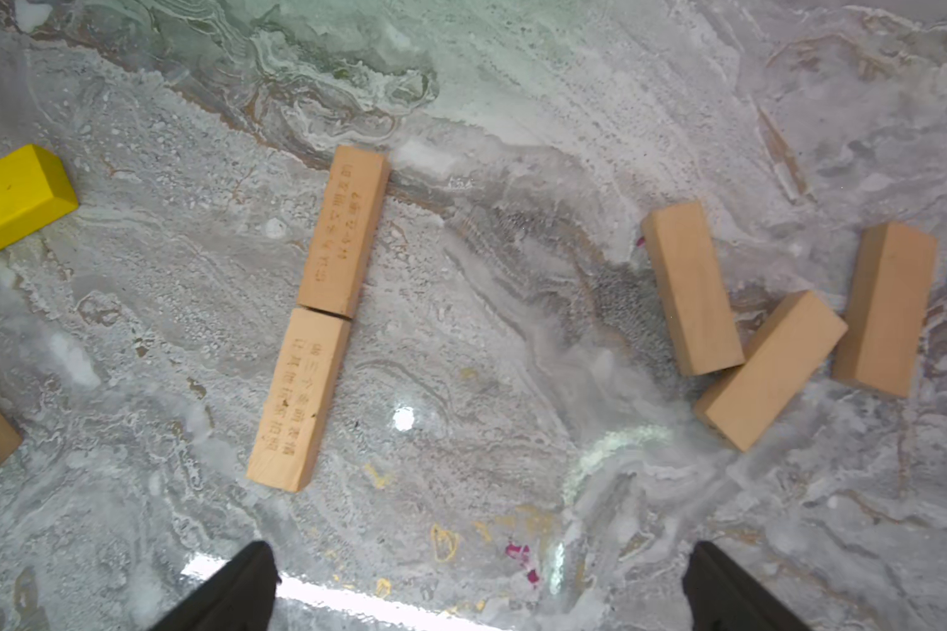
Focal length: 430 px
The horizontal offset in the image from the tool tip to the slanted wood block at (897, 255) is 0.198 m to the right.
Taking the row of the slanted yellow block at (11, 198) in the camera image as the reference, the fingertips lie below it.
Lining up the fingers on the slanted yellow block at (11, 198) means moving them 0.223 m to the left and 0.048 m up.
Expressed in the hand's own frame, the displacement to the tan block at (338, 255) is 0.066 m to the left, 0.026 m up and 0.129 m forward.
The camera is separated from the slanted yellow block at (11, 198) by 0.201 m.
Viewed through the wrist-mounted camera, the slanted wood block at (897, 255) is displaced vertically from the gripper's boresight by 0.026 m up.
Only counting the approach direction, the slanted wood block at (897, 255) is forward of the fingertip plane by 0.132 m.
